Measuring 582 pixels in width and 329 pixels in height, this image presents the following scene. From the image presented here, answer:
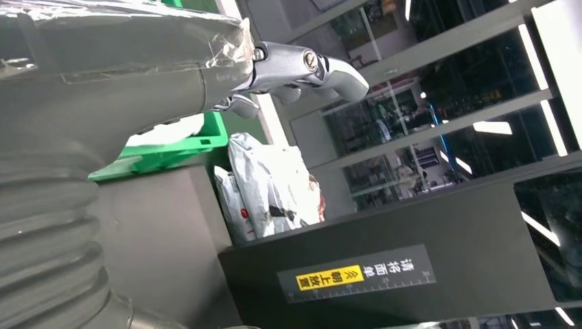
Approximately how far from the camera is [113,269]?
280 millimetres
